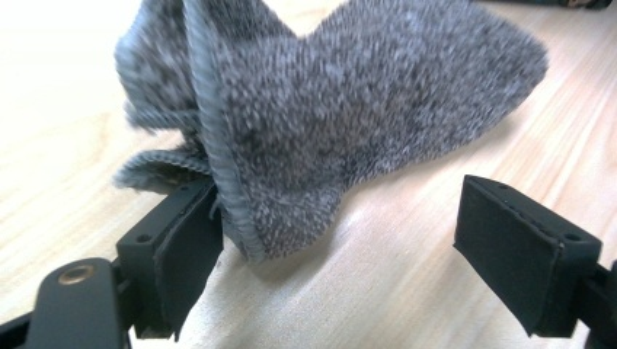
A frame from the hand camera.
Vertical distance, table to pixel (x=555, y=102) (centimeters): 0.0
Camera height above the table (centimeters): 12.1
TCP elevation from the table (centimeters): 1.8
